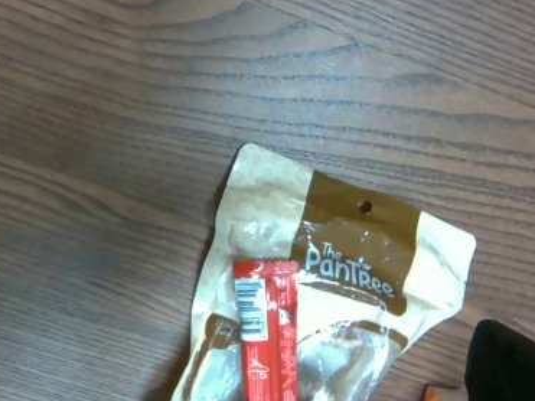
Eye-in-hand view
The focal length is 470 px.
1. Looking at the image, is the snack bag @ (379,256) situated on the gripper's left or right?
Right
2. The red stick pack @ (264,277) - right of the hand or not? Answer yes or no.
Yes
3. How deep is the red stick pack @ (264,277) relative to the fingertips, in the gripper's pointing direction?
5.0 inches
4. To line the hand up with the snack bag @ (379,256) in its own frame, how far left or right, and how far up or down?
Right 3.6 inches, then down 3.1 inches
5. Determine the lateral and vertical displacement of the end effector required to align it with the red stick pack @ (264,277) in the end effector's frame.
Right 1.1 inches, then down 3.2 inches
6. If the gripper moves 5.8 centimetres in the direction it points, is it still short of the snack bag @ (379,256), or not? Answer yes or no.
Yes
